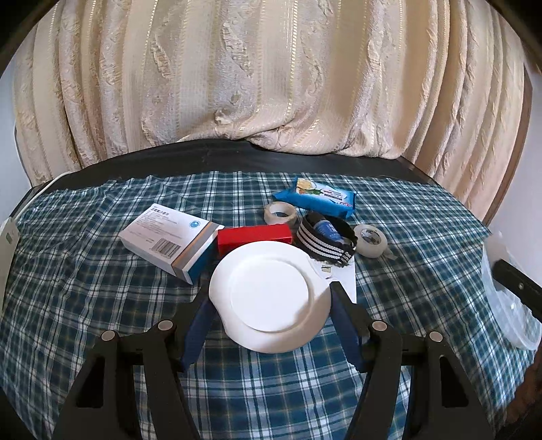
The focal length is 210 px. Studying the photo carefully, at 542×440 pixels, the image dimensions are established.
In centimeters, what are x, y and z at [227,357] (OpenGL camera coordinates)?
(-3.1, -9.1, -12.6)

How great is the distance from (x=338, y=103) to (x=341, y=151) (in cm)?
11.8

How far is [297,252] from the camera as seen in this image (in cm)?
12.0

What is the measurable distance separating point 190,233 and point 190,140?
29.7 centimetres

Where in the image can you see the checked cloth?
(85, 288)

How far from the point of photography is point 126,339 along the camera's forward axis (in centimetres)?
6.1

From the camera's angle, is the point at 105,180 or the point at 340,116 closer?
the point at 105,180

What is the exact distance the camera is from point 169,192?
0.270 meters

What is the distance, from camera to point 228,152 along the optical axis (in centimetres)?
39.1

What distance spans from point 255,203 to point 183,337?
0.710 feet

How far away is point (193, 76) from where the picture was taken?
0.298 metres

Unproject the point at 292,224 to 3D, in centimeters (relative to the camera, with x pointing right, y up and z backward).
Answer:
(2.4, 0.6, -23.9)

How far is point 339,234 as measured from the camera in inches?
7.33

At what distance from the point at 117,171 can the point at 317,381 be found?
453 mm

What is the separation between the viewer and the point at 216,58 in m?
0.278

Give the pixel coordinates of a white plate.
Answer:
[269, 298]

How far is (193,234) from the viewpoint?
0.615 ft

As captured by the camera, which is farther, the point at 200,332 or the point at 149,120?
the point at 149,120

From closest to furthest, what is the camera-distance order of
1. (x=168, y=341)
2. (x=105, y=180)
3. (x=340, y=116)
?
(x=168, y=341)
(x=105, y=180)
(x=340, y=116)

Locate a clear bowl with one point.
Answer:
(508, 305)
